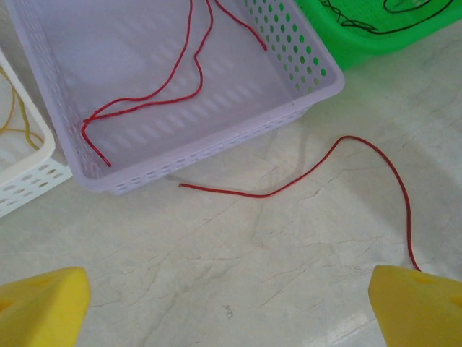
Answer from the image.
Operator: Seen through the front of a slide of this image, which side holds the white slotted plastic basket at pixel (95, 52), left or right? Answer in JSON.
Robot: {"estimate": "left"}
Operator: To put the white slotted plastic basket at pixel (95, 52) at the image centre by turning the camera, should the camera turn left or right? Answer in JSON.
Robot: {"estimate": "left"}
